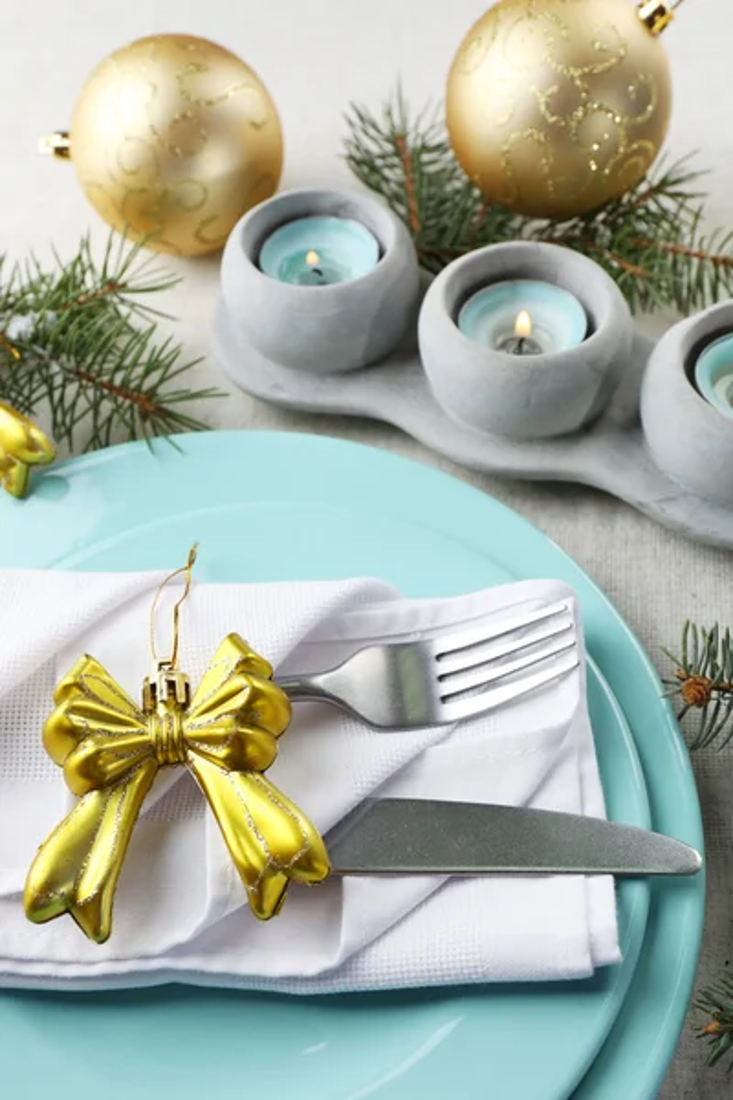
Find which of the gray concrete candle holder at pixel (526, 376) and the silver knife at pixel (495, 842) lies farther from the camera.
The gray concrete candle holder.
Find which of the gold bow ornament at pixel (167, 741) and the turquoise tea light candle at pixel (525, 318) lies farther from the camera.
The turquoise tea light candle.
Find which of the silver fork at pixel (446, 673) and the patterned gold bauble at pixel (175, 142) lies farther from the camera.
The patterned gold bauble.
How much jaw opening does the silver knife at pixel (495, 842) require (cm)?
1.7cm.
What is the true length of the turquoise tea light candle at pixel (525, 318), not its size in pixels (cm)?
4.0cm.
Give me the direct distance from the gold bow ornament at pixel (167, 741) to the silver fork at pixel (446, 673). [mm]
79mm.
